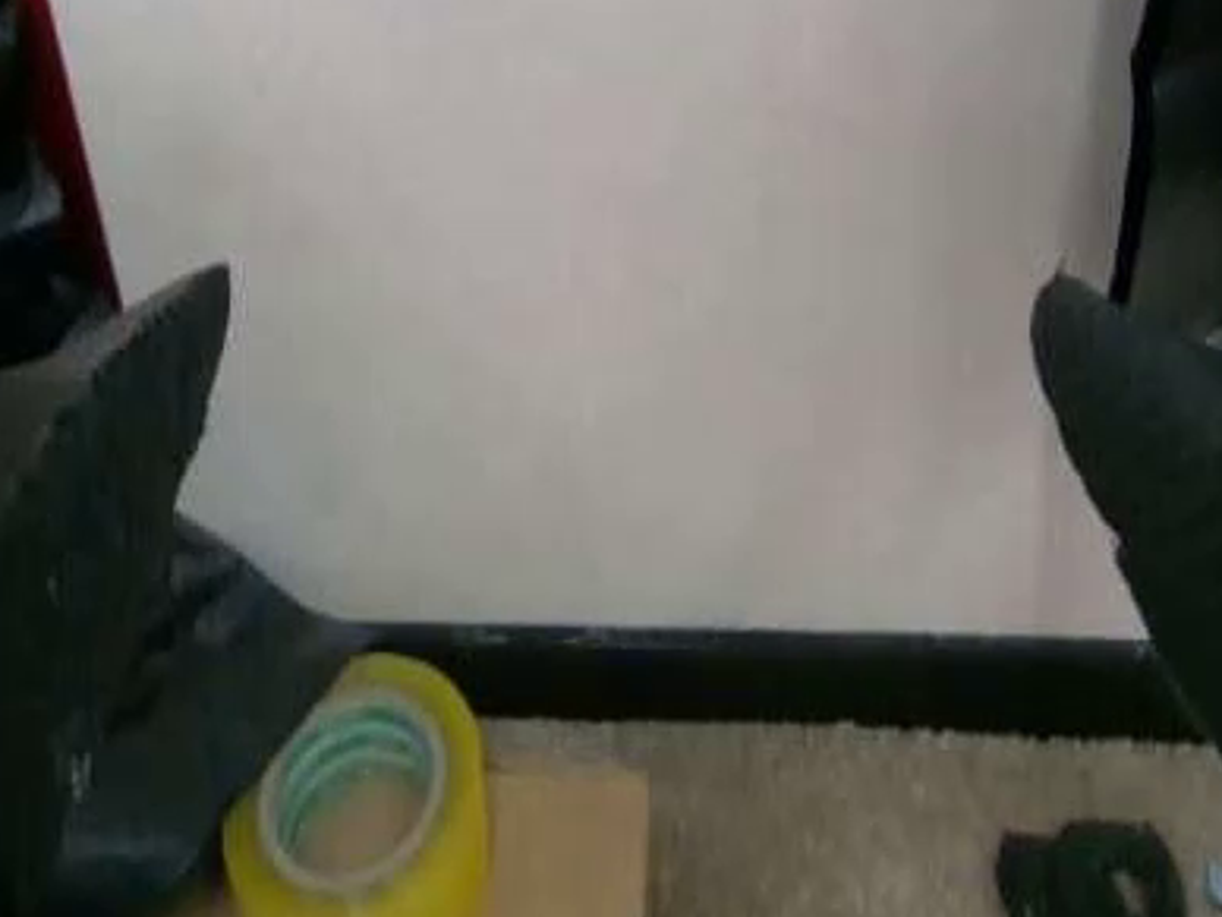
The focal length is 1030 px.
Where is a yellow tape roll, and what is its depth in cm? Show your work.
Location: (395, 915)
Endpoints: (228, 814), (486, 814)
Size in the image = 486 − 228 = 258 px
Physical size ≈ 12.0 cm
Distance = focal length × physical size ÷ size in the image = 1030 × 12.0 ÷ 258 = 47.9 cm
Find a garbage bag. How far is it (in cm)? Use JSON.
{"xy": [36, 764], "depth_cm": 8.2}
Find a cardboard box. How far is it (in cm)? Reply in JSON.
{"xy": [568, 833], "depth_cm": 49.9}
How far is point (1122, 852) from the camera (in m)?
0.52
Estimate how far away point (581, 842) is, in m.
0.49
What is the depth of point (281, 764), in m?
0.49
